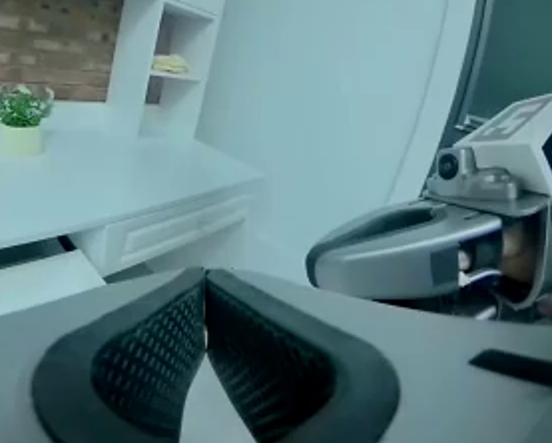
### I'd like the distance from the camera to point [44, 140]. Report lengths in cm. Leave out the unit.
68.5

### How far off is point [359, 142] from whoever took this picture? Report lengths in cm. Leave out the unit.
116.1

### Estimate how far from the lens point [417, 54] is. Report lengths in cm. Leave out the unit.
96.8

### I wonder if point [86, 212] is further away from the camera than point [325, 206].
No

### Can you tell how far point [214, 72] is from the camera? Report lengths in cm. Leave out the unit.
131.4

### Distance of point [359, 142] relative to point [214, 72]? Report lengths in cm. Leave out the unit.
76.1

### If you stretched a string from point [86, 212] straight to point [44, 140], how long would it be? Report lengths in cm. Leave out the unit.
38.6

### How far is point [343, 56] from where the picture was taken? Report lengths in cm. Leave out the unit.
106.7

